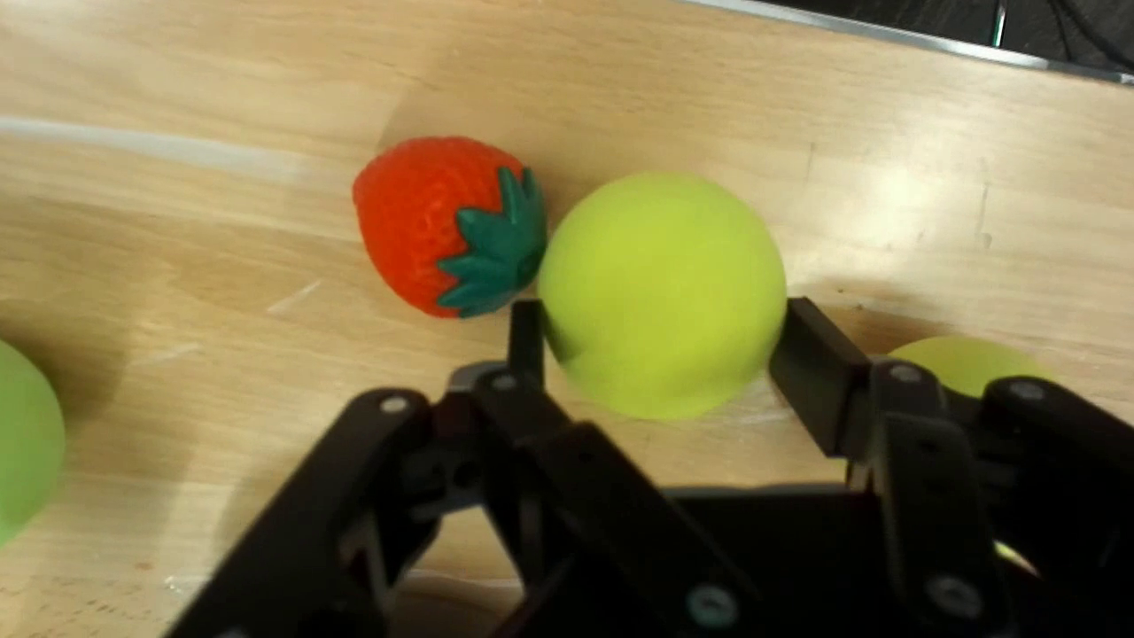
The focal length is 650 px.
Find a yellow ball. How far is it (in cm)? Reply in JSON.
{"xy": [970, 361], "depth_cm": 16.3}
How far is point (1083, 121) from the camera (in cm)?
17.8
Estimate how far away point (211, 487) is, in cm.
20.2
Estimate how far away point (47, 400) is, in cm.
18.0
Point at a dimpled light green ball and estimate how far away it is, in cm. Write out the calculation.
Pixel: (663, 289)
Endpoints: (540, 295), (785, 295)
Size in the image = 785 - 540 = 245 px
Actual size ≈ 5.5 cm
Distance = focal length * actual size / size in the image = 650 * 5.5 / 245 = 14.6 cm
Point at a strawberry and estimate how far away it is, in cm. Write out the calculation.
Pixel: (446, 193)
Endpoints: (433, 138), (475, 314)
Size in the image = sqrt((475 - 433)^2 + (314 - 138)^2) = 181 px
Actual size ≈ 4.1 cm
Distance = focal length * actual size / size in the image = 650 * 4.1 / 181 = 14.7 cm
